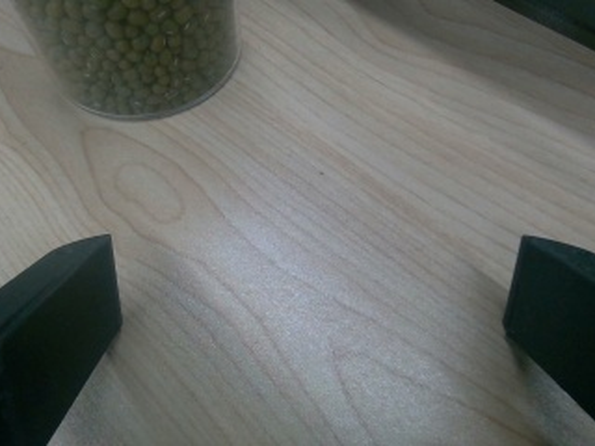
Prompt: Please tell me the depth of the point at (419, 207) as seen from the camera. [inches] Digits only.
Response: 4.2

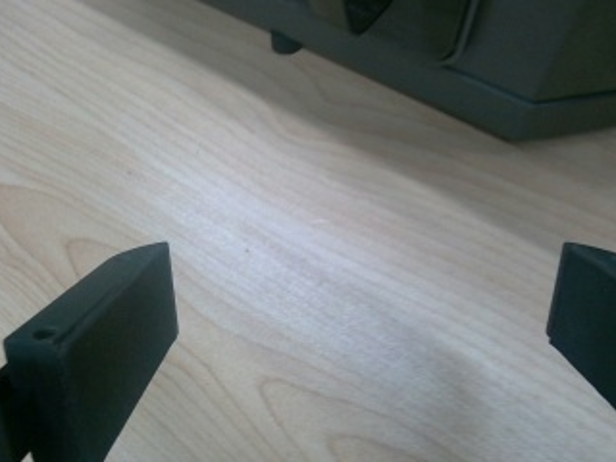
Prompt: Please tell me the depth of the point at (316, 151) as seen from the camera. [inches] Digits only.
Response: 7.1

